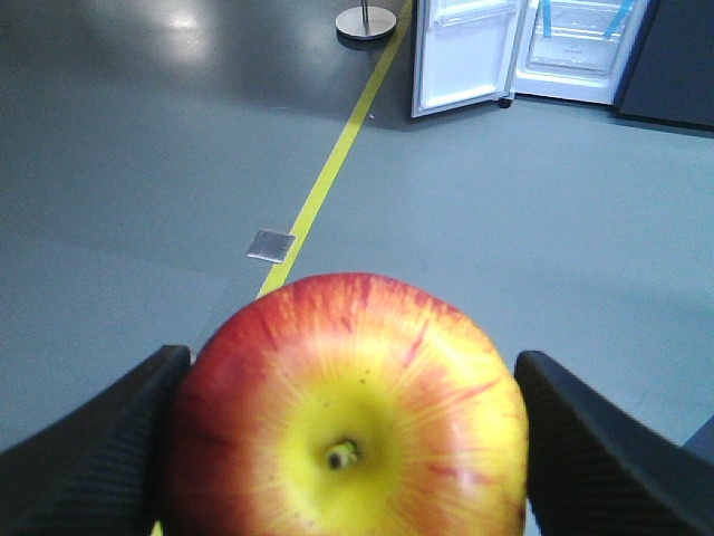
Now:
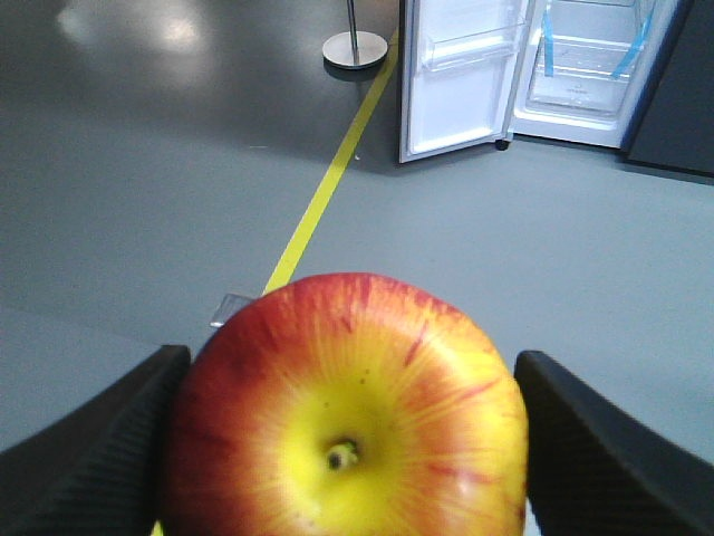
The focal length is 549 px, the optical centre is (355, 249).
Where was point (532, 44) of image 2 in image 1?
[532, 6]
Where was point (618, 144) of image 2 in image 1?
[610, 101]
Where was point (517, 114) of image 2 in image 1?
[518, 74]
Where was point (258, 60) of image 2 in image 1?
[274, 33]
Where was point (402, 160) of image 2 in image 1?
[414, 114]
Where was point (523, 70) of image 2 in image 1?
[524, 31]
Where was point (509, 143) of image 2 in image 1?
[511, 102]
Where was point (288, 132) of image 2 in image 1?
[306, 95]
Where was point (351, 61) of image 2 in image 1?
[363, 33]
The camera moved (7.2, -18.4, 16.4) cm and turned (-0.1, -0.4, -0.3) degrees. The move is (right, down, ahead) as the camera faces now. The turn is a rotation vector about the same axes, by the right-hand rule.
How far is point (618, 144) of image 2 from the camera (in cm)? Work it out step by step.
Match in image 1: (610, 101)
Lens distortion: small
Without the rotation = (610, 101) rotated by (0.1, 0.4, 0.3) degrees = (616, 101)
Parallax in y = 101 − 144 = -43 px
Pixels from centre = 101 − 249 = -148 px
Depth = (focal length × move down − pixels from centre × move ahead) / parallax = (549 × (-18.4) − (-148) × 16.4) / (-43) = (-10101.6 − (-2427.2)) / (-43) = -7674.4 / (-43) = 178.5 cm
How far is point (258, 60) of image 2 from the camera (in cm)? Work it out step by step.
Match in image 1: (274, 33)
Lens distortion: small
Without the rotation = (274, 33) rotated by (0.1, 0.4, 0.3) degrees = (279, 32)
Parallax in y = 32 − 60 = -28 px
Pixels from centre = 32 − 249 = -217 px
Depth = (focal length × move down − pixels from centre × move ahead) / parallax = (549 × (-18.4) − (-217) × 16.4) / (-28) = (-10101.6 − (-3558.8)) / (-28) = -6542.8 / (-28) = 233.7 cm
